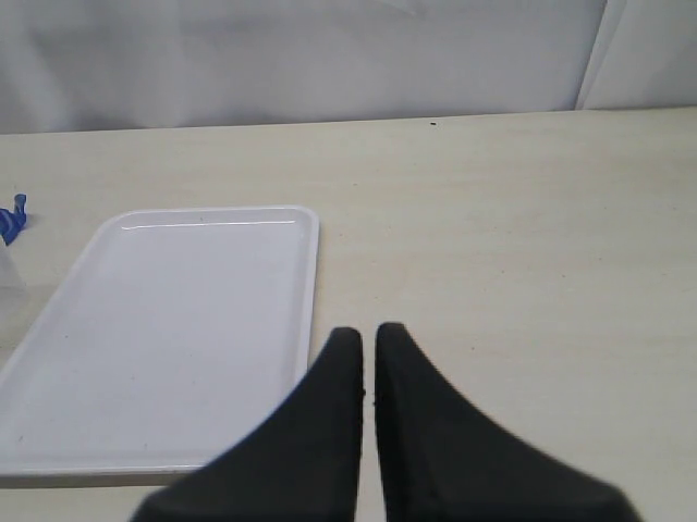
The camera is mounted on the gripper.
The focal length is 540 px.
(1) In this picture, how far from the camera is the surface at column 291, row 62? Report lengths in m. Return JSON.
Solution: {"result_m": 0.654}
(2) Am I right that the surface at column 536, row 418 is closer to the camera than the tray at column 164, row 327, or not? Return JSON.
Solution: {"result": true}
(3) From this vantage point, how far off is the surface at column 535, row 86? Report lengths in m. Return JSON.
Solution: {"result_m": 0.671}
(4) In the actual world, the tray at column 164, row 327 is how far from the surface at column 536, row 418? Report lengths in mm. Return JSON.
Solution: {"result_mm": 258}
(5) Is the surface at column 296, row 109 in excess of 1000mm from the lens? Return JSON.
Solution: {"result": false}
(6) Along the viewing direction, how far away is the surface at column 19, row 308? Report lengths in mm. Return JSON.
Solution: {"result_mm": 421}
